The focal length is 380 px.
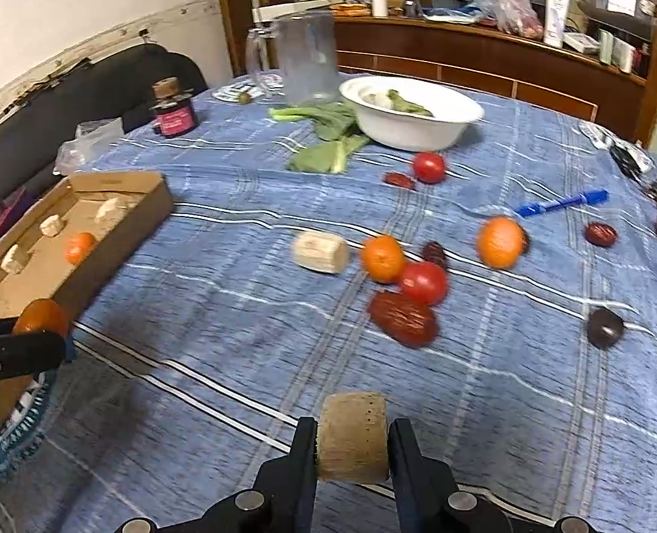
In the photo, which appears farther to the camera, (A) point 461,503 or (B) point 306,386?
(B) point 306,386

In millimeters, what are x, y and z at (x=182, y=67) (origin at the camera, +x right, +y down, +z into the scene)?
(-570, -803, 1253)

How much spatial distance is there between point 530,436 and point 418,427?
6.1 cm

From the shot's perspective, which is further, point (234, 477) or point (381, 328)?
point (381, 328)

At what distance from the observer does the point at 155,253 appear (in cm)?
29.9

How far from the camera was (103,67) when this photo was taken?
1.04 metres

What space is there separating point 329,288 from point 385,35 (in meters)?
0.93

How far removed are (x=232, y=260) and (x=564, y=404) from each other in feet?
0.80

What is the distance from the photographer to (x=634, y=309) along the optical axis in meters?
0.21

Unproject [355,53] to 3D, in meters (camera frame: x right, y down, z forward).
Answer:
(0.067, -0.636, 0.978)

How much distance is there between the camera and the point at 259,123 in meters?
0.49

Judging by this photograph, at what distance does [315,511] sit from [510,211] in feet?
0.84

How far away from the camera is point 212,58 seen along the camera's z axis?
4.745ft

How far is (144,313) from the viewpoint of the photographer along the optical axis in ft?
0.82

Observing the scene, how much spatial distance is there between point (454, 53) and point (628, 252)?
76.0 centimetres

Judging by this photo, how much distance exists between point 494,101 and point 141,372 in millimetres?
568

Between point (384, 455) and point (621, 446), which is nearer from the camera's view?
point (384, 455)

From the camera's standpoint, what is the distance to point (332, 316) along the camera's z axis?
0.755ft

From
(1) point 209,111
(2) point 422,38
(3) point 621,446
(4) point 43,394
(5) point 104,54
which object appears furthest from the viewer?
(5) point 104,54

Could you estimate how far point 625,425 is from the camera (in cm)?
15.0

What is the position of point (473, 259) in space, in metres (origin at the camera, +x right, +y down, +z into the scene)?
(0.104, -0.007, 0.258)

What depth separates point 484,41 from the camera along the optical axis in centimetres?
72.9

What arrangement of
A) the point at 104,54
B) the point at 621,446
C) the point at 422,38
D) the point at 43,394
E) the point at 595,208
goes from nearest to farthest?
the point at 621,446, the point at 43,394, the point at 595,208, the point at 422,38, the point at 104,54
